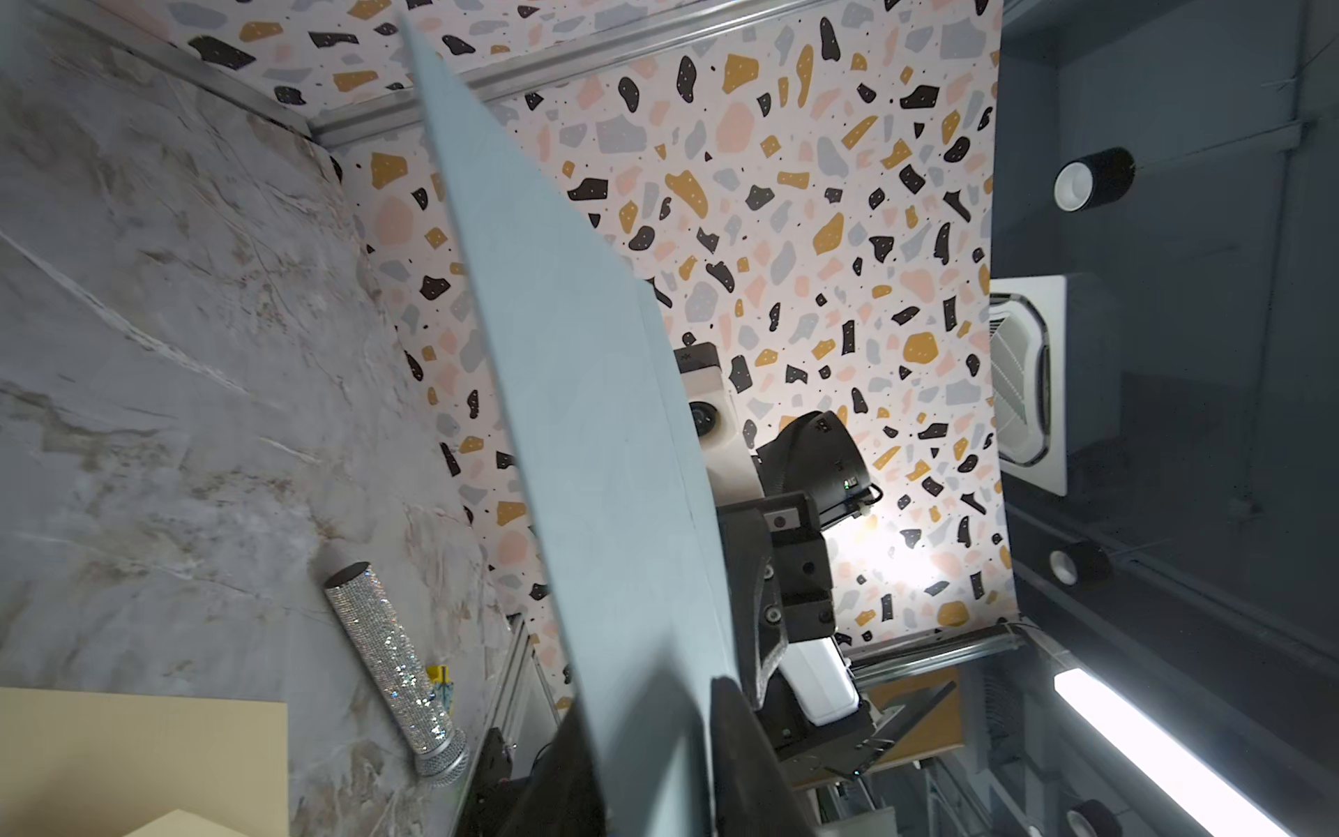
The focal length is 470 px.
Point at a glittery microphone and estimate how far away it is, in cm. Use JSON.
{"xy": [356, 594], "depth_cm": 40.9}
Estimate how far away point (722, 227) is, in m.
0.710
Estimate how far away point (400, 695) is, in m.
0.440
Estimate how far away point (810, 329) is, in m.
0.775
